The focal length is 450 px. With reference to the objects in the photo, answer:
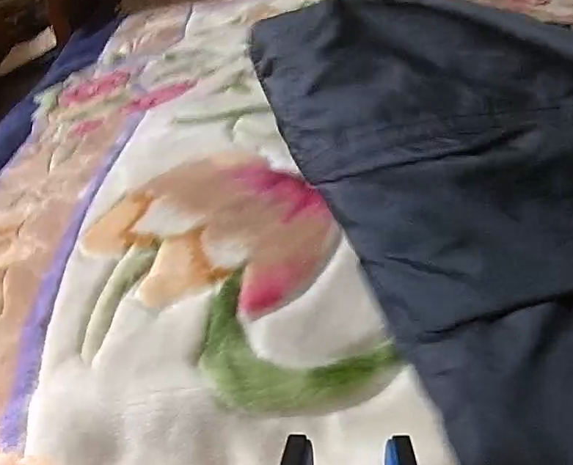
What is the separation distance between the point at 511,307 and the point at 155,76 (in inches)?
21.58

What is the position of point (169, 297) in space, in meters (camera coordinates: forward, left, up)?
(0.222, 0.059, -0.030)

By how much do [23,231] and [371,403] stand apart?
29.1 cm

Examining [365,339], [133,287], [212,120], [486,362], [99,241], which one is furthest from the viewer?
[212,120]

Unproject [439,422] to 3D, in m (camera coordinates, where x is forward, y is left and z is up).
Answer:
(0.147, -0.055, -0.067)

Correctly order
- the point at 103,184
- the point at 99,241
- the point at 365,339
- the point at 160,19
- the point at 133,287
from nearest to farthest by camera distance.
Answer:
the point at 365,339 < the point at 133,287 < the point at 99,241 < the point at 103,184 < the point at 160,19

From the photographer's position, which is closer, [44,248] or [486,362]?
[486,362]

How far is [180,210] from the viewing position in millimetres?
281

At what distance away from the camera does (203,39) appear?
0.697 meters

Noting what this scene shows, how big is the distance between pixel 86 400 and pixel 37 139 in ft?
1.347

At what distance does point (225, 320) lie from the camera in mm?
204

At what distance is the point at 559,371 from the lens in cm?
14.0

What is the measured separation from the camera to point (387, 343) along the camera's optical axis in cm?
18.0

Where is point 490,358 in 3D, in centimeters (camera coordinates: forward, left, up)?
(15.1, -7.5, -4.4)

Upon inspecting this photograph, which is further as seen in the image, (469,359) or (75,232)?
(75,232)

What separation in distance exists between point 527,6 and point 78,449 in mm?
988

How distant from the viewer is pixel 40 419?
17.6 centimetres

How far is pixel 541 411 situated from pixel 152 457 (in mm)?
145

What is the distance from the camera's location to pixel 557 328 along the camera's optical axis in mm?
154

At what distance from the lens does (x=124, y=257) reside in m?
0.255

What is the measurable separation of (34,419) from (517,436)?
204 millimetres

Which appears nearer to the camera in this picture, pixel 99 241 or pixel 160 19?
pixel 99 241

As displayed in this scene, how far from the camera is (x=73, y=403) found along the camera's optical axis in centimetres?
18.0
